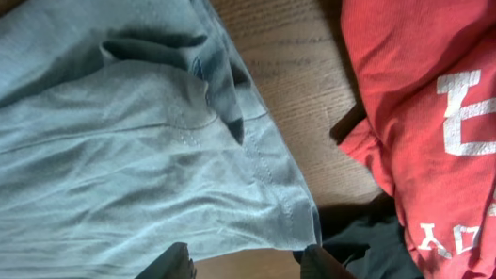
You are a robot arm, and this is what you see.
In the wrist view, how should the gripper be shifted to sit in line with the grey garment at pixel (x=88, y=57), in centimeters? left 7.1, then up 5.1
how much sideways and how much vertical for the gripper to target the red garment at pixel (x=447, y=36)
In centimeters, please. right 8.0, then up 6.1
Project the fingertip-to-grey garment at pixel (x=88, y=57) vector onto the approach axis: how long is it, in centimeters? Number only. 6.9
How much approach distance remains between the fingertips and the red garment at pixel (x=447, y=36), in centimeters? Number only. 5.5
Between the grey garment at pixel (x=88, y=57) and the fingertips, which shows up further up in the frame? the grey garment at pixel (x=88, y=57)
